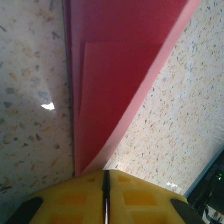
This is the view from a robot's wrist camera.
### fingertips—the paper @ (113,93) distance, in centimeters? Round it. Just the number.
5

